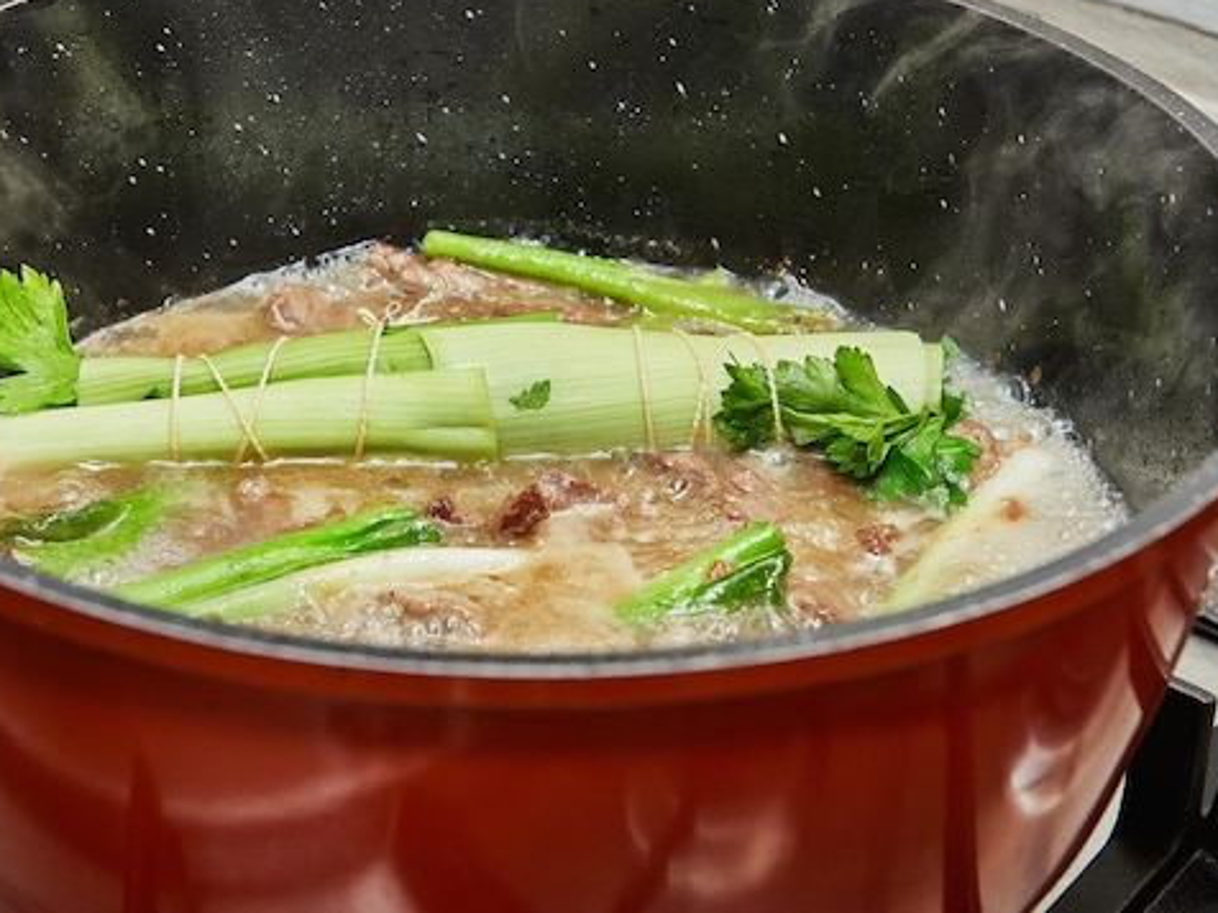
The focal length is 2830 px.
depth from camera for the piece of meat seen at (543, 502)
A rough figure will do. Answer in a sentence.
The camera is separated from the piece of meat seen at (543, 502) by 54 centimeters.
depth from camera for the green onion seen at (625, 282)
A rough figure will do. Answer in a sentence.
The camera is separated from the green onion seen at (625, 282) by 61 centimeters.
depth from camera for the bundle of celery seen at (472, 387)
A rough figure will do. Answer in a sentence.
The camera is separated from the bundle of celery seen at (472, 387) by 56 centimeters.
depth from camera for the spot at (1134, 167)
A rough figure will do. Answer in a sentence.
The camera is separated from the spot at (1134, 167) by 53 centimeters.
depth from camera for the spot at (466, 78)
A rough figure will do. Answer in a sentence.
The camera is separated from the spot at (466, 78) by 61 centimeters.
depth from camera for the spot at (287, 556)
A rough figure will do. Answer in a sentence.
The camera is separated from the spot at (287, 556) by 51 centimeters.
